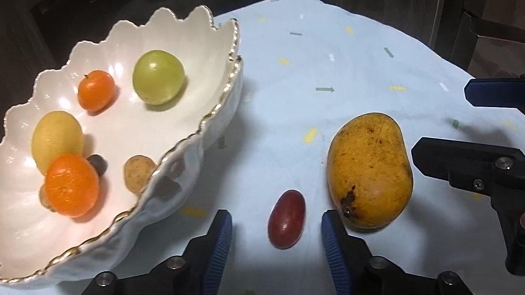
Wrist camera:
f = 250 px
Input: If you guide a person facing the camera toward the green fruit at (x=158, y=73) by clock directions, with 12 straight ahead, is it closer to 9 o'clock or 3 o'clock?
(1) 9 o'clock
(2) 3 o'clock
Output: (2)
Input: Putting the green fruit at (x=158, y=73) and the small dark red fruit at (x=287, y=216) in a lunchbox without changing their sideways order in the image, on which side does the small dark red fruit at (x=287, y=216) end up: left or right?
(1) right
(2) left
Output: (1)
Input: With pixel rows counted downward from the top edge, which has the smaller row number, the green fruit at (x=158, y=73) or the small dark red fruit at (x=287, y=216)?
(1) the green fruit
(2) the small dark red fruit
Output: (1)
